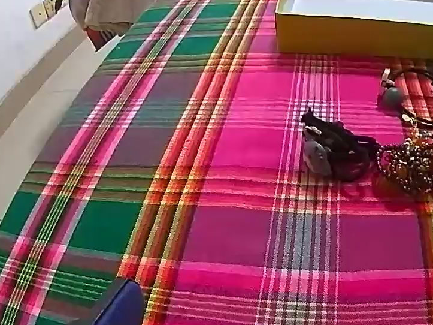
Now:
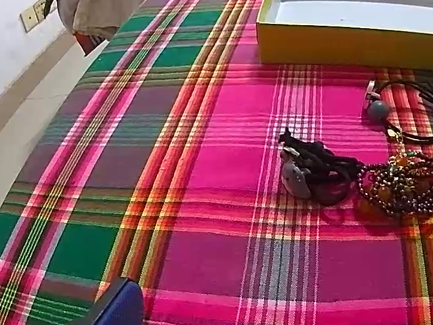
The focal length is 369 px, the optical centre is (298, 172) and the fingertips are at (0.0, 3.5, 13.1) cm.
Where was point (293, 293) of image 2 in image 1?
[316, 263]
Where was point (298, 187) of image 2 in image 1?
[320, 165]
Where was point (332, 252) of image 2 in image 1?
[352, 226]
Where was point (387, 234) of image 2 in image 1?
[404, 209]
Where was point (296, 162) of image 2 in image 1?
[318, 141]
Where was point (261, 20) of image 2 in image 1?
[279, 11]
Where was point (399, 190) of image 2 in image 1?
[416, 168]
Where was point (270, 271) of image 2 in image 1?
[294, 243]
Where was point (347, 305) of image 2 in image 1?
[368, 275]
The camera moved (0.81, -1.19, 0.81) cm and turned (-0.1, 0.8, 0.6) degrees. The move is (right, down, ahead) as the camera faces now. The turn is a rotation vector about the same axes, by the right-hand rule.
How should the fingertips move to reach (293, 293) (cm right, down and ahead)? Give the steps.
Same point in image 1: (316, 263)
Lens distortion: too large to triangulate
Estimated depth ≈ 15.2 cm
Right of the camera ≈ -0.2 cm
Down from the camera ≈ 5.2 cm
Offset = (right, down, depth) - fingertips = (-0.2, 5.2, 15.2) - (0.0, 3.5, 13.1) = (-0.2, 1.7, 2.1) cm
Would closing now pinch that exact spot? no
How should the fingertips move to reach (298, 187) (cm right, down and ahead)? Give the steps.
Same point in image 1: (320, 165)
Lens distortion: small
Corrected for the turn = (320, 165) rotated by (0.1, -0.8, -0.6) degrees = (315, 164)
Disparity in y = 164 - 187 = -23 px
Pixels from centre = 164 - 172 = -8 px
Depth = (focal length * move down - pixels from centre * move ahead) / disparity = (369 * (-1.19) - (-8) * 0.81) / (-23) = (-439.11 - (-6.48)) / (-23) = -432.63 / (-23) = 18.8 cm
Right of the camera = (x - centre x) * depth / focal length = (298 - 298) * 18.8 / 369 = 0.0 cm
Down from the camera = (y - centre y) * depth / focal length = (187 - 172) * 18.8 / 369 = 0.8 cm
Offset = (right, down, depth) - fingertips = (0.0, 0.8, 18.8) - (0.0, 3.5, 13.1) = (0.0, -2.7, 5.7) cm
Would closing now pinch that exact spot? no
